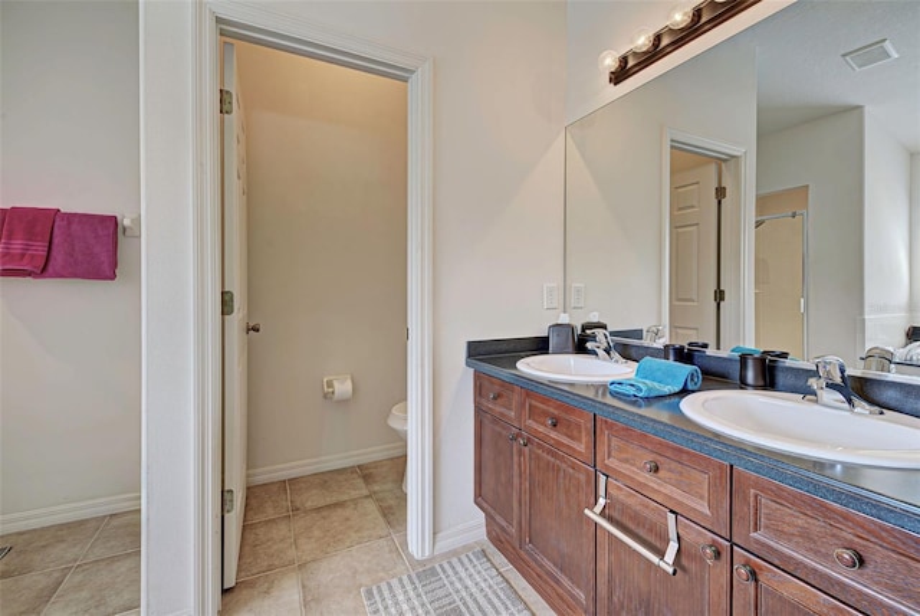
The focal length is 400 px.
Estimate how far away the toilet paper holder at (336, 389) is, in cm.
248.6
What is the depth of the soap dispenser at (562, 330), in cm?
186.0
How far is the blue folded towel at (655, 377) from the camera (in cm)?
118.3
